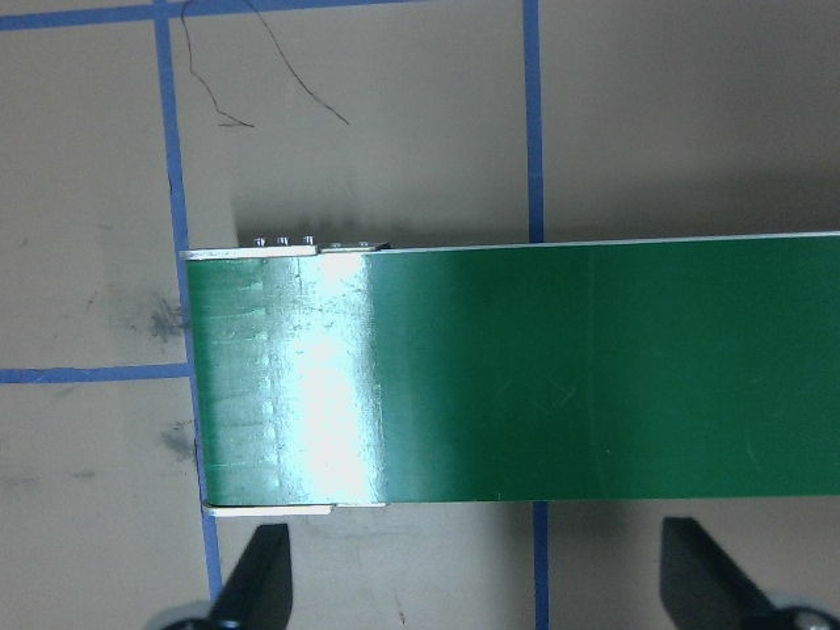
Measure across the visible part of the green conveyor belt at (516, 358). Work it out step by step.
True size ≈ 14.8 cm
Opposite edges: (513, 247), (522, 499)
Size in pixels = √((522 − 513)² + (499 − 247)²) = 252 px
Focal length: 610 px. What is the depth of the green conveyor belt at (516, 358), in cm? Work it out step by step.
Distance from the camera = focal length × true size ÷ size in pixels = 610 × 14.8 ÷ 252 = 35.8 cm
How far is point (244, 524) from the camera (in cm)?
44.7
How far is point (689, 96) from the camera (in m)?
0.394
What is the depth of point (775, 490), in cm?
35.5
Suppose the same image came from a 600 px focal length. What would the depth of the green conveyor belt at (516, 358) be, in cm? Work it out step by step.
Distance from the camera = focal length × true size ÷ size in pixels = 600 × 14.8 ÷ 252 = 35.2 cm
